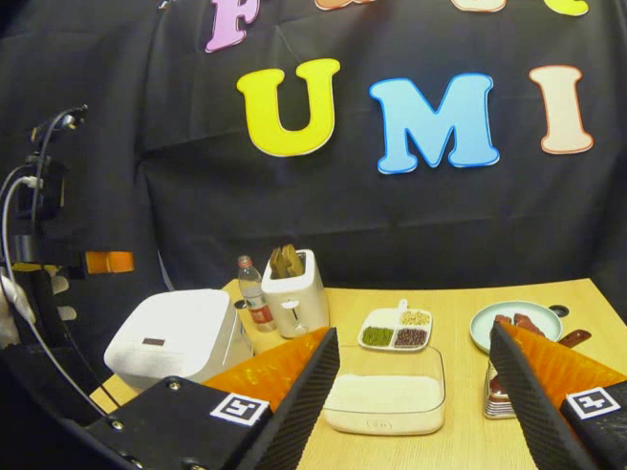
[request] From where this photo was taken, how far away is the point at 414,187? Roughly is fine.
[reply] 798 mm
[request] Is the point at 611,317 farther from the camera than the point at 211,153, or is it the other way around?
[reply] the point at 211,153
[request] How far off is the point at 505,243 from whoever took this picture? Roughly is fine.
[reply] 749 mm
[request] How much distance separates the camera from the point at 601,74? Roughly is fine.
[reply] 479 mm
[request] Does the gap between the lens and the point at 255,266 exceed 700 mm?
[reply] yes
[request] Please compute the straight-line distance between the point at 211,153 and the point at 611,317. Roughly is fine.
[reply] 1236 mm
